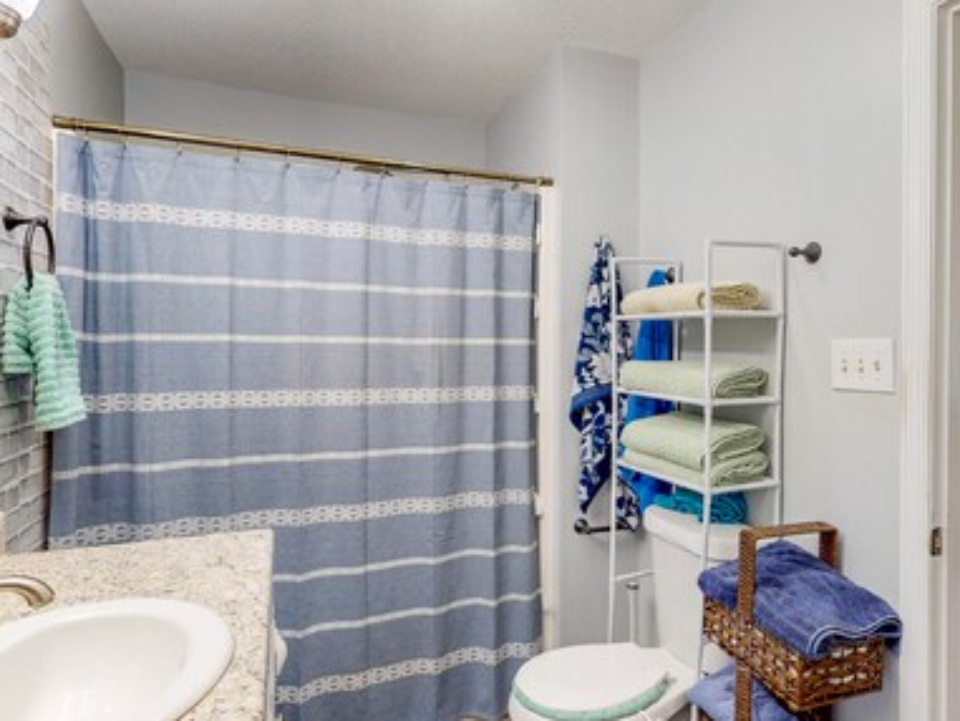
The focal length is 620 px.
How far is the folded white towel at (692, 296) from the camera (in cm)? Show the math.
Opposite edges: (622, 301), (763, 293)
Physical size ≈ 35.9 cm
Apparent size = sqrt((763 - 622)^2 + (301 - 293)^2) = 141 px
Depth = focal length * physical size / apparent size = 620 * 35.9 / 141 = 157.9 cm
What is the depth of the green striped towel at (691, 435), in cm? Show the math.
Opposite edges: (623, 428), (759, 450)
Physical size ≈ 35.2 cm
Apparent size = sqrt((759 - 623)^2 + (450 - 428)^2) = 138 px
Depth = focal length * physical size / apparent size = 620 * 35.2 / 138 = 158.1 cm
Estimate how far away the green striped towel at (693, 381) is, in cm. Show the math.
Opposite edges: (618, 379), (769, 379)
Physical size ≈ 38.1 cm
Apparent size = 769 - 618 = 151 px
Depth = focal length * physical size / apparent size = 620 * 38.1 / 151 = 156.4 cm
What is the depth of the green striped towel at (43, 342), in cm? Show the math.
Opposite edges: (18, 279), (56, 430)
Physical size ≈ 32.5 cm
Apparent size = sqrt((56 - 18)^2 + (430 - 279)^2) = 156 px
Depth = focal length * physical size / apparent size = 620 * 32.5 / 156 = 129.2 cm
